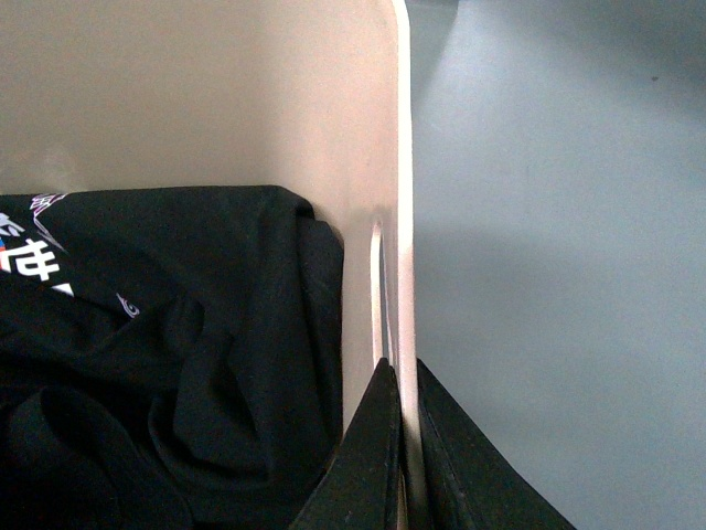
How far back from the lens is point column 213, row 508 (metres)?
0.209
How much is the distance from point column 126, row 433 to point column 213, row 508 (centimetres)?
5.9
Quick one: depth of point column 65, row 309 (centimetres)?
25.5
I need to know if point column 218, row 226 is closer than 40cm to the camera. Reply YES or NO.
YES
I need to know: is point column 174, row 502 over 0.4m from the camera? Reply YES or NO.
NO
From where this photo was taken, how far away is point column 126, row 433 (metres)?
0.223
